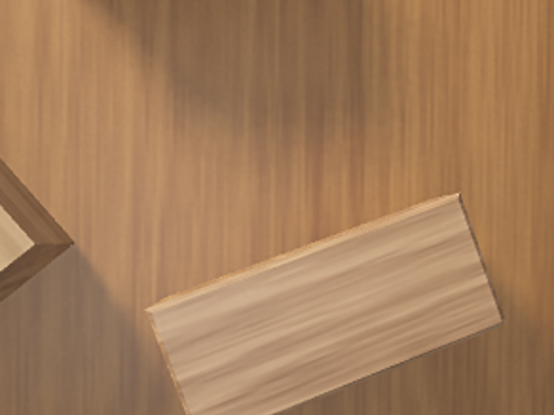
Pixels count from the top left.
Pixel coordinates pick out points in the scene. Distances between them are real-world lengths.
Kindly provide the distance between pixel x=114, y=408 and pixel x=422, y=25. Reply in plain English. roughly 0.156 m
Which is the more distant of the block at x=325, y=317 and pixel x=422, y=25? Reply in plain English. Pixel x=422, y=25 is further away.
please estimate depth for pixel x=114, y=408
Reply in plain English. The depth is 0.227 m.
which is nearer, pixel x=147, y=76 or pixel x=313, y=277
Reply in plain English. Pixel x=313, y=277, I think.
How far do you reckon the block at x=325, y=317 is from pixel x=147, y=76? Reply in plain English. Somewhere around 0.096 m.
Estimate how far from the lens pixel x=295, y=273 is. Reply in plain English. About 0.190 m from the camera.
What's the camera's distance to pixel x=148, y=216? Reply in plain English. About 0.229 m from the camera.
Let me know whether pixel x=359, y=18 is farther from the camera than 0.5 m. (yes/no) no
